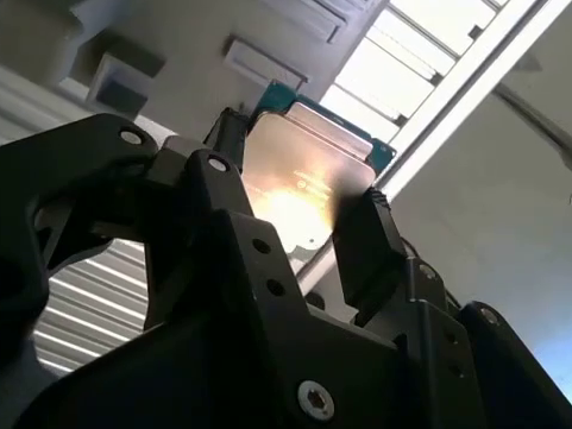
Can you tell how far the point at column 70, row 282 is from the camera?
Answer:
About 44.6 centimeters.
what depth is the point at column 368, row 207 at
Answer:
Roughly 14.5 centimeters from the viewpoint.
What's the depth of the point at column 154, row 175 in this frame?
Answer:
Roughly 10.1 centimeters from the viewpoint.
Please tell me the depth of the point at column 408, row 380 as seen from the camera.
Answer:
Looks like 8.4 centimeters.
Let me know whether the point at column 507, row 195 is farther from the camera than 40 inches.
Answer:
yes
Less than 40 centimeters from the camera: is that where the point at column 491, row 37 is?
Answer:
yes
